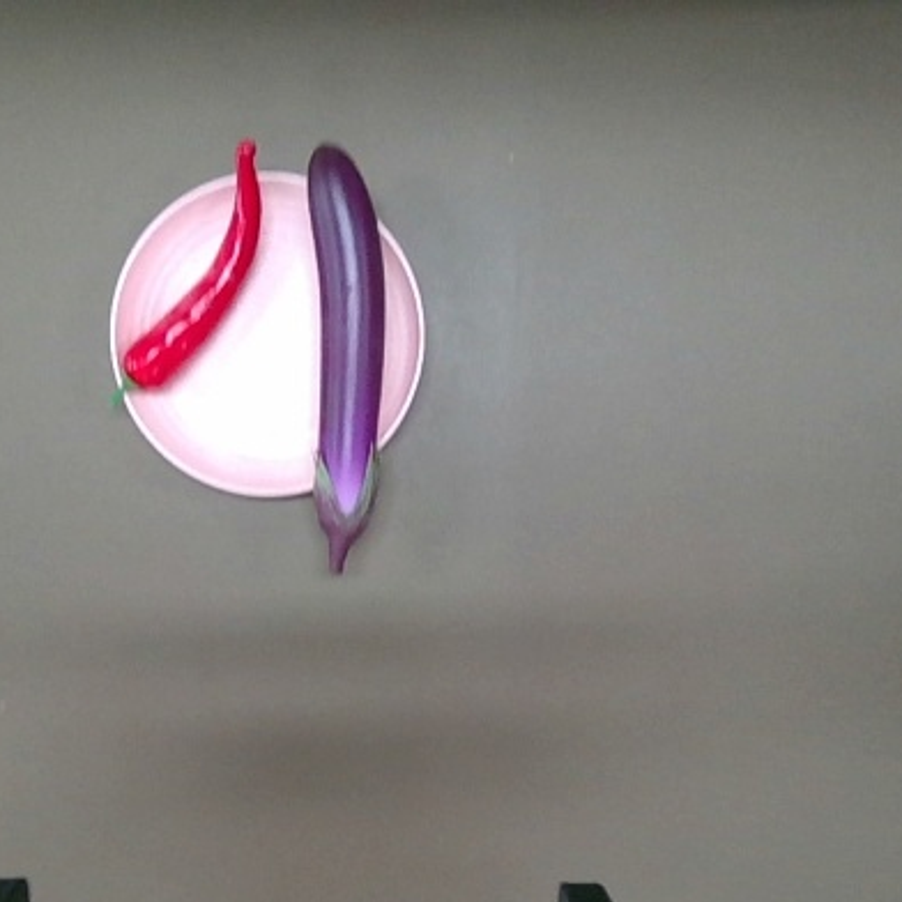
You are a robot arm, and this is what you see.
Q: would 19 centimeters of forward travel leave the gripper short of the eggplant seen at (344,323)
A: Yep
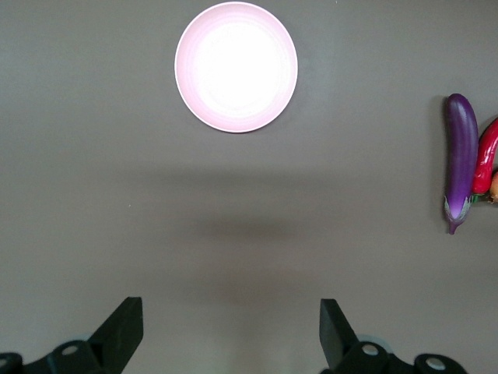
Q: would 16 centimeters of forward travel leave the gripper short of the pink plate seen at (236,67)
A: Yep
